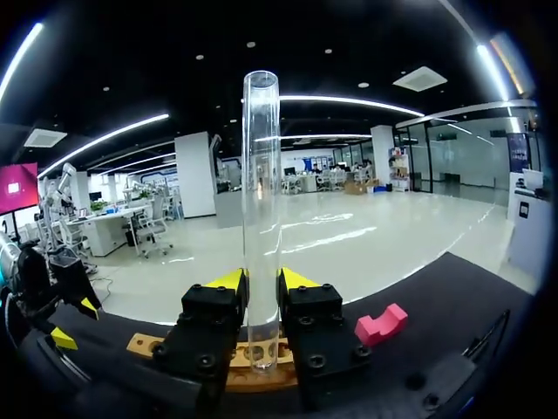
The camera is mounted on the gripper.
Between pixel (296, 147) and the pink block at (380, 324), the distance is 17.6 ft.
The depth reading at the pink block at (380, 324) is 0.6 ft.
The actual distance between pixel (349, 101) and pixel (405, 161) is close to 9.1 ft.
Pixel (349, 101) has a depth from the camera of 11.1 ft.
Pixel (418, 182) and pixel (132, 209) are 23.8 ft apart.
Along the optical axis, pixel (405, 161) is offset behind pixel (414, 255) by 9.0 ft.
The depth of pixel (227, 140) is 17.2 ft.
